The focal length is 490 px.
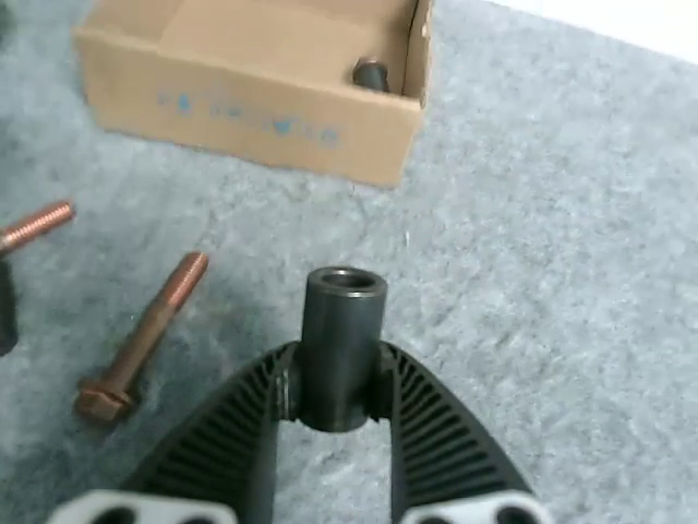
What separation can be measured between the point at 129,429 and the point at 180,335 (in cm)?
3.7

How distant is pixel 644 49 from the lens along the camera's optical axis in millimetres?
375

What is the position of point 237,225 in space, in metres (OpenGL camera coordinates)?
(-0.056, 0.017, -0.222)

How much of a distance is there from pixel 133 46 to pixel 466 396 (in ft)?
0.639

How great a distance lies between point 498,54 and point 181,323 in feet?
0.907

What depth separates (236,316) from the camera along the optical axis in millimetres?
197

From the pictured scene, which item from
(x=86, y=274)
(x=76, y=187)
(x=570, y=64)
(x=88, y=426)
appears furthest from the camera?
(x=570, y=64)

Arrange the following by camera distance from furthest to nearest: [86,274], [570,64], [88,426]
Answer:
1. [570,64]
2. [86,274]
3. [88,426]

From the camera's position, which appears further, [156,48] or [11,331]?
[156,48]

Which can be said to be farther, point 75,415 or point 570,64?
point 570,64

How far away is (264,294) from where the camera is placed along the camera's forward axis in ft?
0.671

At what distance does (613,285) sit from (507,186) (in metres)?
0.073

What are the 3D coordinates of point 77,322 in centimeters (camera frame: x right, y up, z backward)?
(-10.7, -2.2, -18.5)

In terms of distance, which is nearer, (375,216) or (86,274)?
(86,274)

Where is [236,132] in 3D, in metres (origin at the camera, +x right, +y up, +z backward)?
(-0.059, 0.061, -0.232)

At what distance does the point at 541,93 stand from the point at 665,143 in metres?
0.084

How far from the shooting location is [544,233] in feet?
0.822

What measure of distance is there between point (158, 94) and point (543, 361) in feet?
0.668

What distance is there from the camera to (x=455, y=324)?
0.694ft

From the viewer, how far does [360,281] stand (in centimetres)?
12.8

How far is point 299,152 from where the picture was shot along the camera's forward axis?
23.7cm

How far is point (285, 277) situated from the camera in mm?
211

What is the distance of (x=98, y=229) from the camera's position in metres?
0.209
